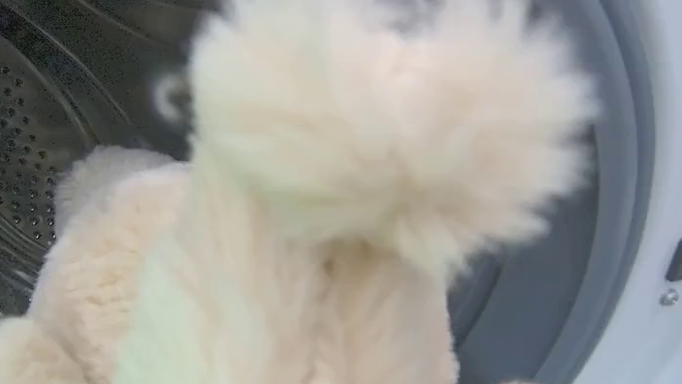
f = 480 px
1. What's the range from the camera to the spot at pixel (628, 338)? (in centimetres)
24.7
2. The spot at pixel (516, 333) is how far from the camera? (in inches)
9.8
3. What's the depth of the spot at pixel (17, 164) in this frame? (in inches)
17.9
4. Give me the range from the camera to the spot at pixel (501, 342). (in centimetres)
25.6
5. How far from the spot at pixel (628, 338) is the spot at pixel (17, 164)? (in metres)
0.526
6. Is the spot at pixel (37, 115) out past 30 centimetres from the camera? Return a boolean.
true
